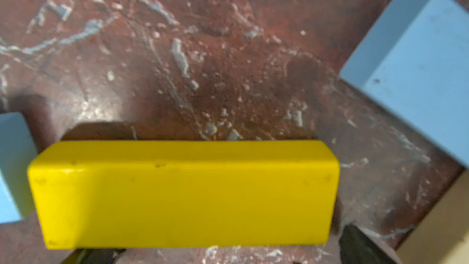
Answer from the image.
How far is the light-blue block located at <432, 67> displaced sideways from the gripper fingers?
Right 5.3cm

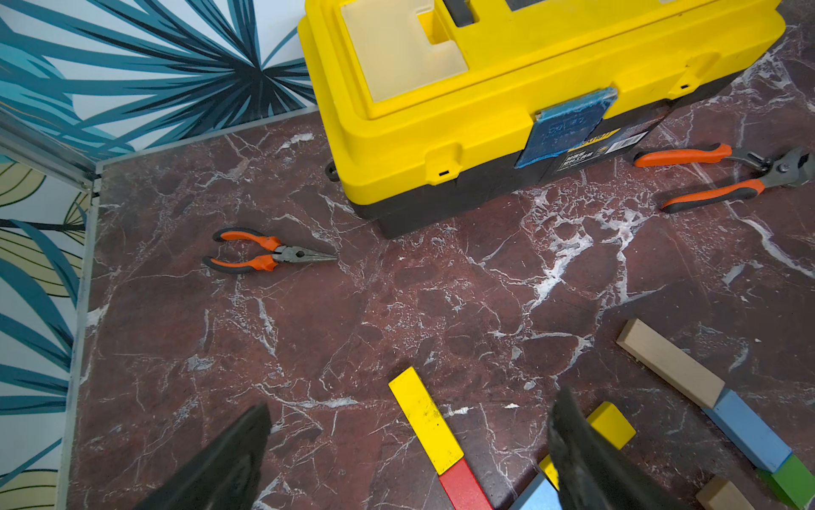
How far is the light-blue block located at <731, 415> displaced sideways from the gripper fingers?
Right 30.5cm

